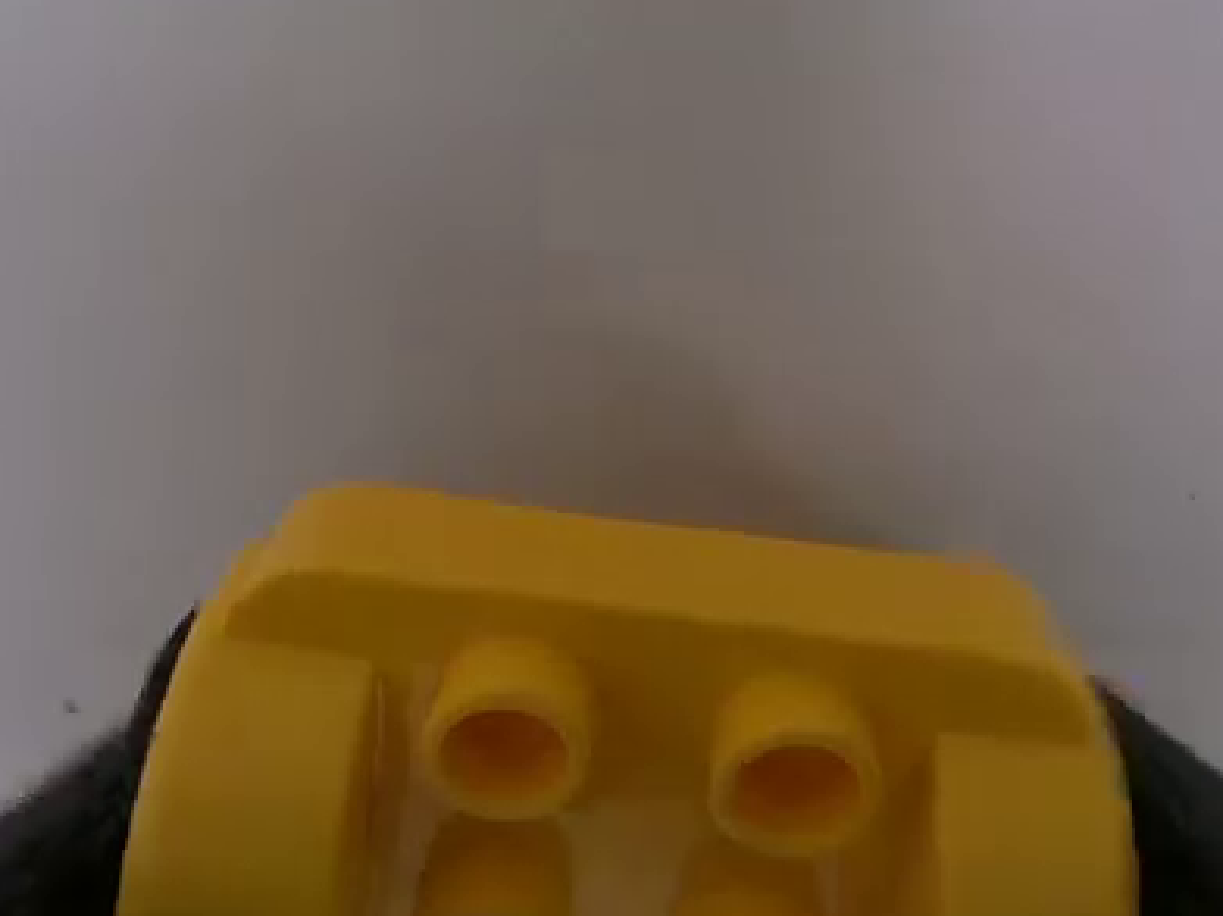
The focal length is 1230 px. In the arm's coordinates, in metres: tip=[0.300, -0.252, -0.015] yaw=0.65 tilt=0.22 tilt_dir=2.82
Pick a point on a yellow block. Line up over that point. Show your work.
Yellow block: at (642, 567)
Going straight down, the gripper lands at: (627, 754)
Gap right in the picture ≈ 0.003 m
Gap up in the picture ≈ 0.024 m
Picture right, in the arm's axes = (cos(yaw), sin(yaw)) = (cos(0.65), sin(0.65)) = (0.796, 0.605)
Picture up, in the arm's axes = (-sin(yaw), cos(yaw)) = (-0.605, 0.796)
Move = gap right × picture right + gap up × picture up = 0.003 × (0.796, 0.605) + 0.024 × (-0.605, 0.796) = (-0.012, 0.021) m
New position = tip + move = (0.300, -0.252) + (-0.012, 0.021) = (0.288, -0.231) m
Distance to move = √((-0.012)² + 0.021²) = 0.024 m
Lined up before moving (within 0.02 m)? 0.024 ≥ 0.02, so no
